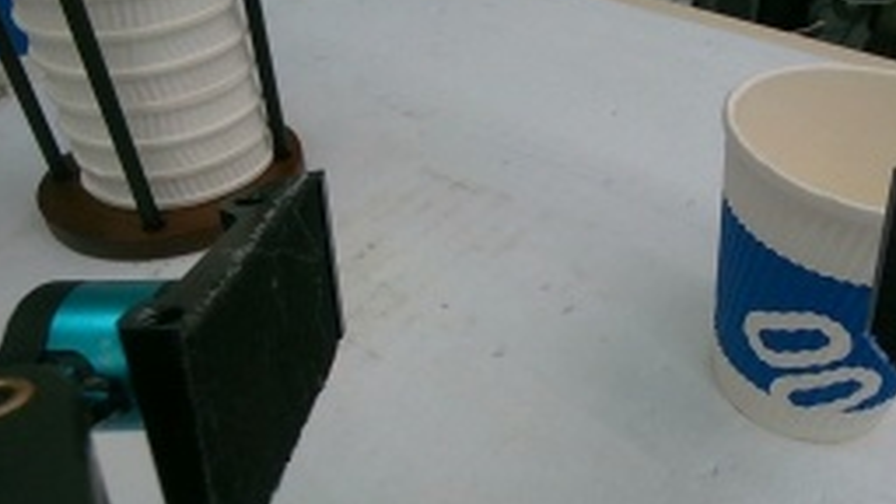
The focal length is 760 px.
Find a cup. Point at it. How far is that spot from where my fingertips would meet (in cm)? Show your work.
Where the fingertips would meet: pixel (606, 302), depth ≈ 11.2 cm
Cup: pixel (834, 250), depth ≈ 17.6 cm
Ahead = object depth − fingertip depth = 17.6 − 11.2 = 6.4 cm
Right of the fingertips ≈ 5.8 cm
Down from the fingertips ≈ -0.8 cm
Straight-line distance = √(ahead² + right² + down²) = √(6.4² + 5.8² + (-0.8)²) = 8.7 cm
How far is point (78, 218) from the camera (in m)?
0.297
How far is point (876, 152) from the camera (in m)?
0.231
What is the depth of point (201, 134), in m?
0.291
